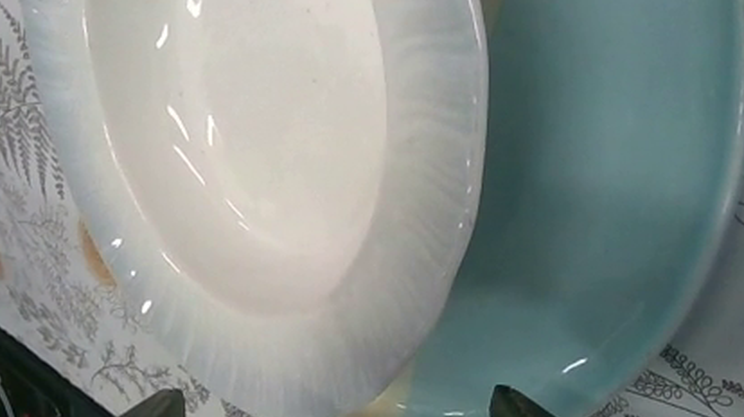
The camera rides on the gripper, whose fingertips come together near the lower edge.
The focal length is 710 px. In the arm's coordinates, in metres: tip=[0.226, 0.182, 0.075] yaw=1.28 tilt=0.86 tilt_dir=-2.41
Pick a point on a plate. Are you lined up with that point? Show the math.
Plate: pixel (257, 45)
Where the gripper would land if lowered straight down: (380, 380)
Offset right in the picture ≈ -0.075 m
Offset up in the picture ≈ 0.062 m
Picture right, in the arm's axes = (cos(yaw), sin(yaw)) = (cos(1.28), sin(1.28)) = (0.287, 0.958)
Picture up, in the arm's axes = (-sin(yaw), cos(yaw)) = (-0.958, 0.287)
Move = offset right × picture right + offset up × picture up = -0.075 × (0.287, 0.958) + 0.062 × (-0.958, 0.287) = (-0.081, -0.054) m
New position = tip + move = (0.226, 0.182) + (-0.081, -0.054) = (0.145, 0.128) m
Distance to move = √((-0.081)² + (-0.054)²) = 0.097 m
Lined up (within 0.02 m)? 0.097 ≥ 0.02, so no
